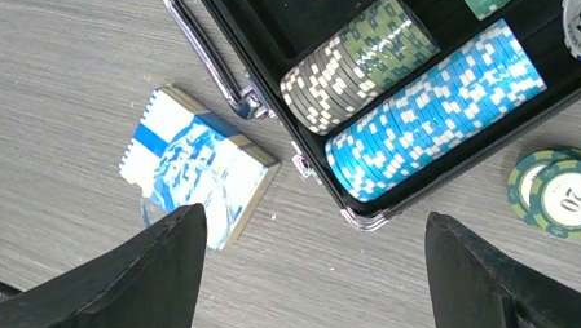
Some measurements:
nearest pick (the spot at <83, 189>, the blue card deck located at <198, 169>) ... The blue card deck located at <198, 169>.
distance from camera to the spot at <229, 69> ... 356 millimeters.
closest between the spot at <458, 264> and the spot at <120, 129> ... The spot at <458, 264>.
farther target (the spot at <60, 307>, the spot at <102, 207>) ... The spot at <102, 207>.
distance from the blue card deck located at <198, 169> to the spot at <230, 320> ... 113 millimeters.
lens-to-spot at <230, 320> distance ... 388 millimeters.
